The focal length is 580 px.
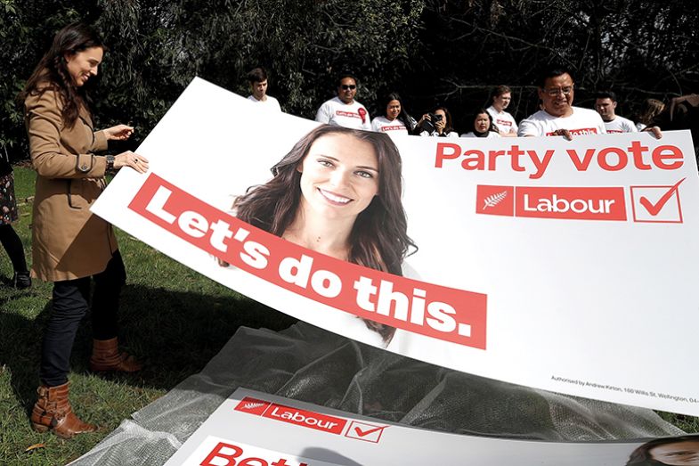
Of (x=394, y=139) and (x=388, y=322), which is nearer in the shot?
(x=388, y=322)

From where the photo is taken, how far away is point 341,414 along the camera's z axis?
263cm

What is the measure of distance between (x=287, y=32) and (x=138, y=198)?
9.38 metres

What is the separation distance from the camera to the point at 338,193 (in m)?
2.95

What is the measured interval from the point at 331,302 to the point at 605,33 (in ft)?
36.0

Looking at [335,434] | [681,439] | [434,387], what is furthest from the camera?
[434,387]

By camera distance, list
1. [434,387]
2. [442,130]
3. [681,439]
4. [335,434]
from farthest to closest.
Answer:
1. [442,130]
2. [434,387]
3. [335,434]
4. [681,439]

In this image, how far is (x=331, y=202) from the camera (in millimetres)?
2916

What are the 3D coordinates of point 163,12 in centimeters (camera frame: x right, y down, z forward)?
(-364, -431, 1130)

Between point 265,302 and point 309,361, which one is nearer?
point 265,302

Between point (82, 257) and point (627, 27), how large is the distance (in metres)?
11.6

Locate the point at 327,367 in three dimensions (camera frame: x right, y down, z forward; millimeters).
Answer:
(-118, 712, 3055)

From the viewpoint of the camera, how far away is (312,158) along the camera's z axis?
3.04m

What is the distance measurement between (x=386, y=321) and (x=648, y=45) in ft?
36.4

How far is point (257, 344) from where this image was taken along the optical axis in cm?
338

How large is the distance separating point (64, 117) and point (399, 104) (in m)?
5.04

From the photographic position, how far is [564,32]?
11.4m

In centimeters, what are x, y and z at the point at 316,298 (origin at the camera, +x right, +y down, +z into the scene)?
(-14, 27, 240)

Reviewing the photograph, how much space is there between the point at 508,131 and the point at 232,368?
4384 millimetres

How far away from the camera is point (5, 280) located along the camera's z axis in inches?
183

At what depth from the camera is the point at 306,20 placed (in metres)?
11.2

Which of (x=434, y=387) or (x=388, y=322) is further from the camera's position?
(x=434, y=387)

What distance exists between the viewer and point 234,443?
2.40m
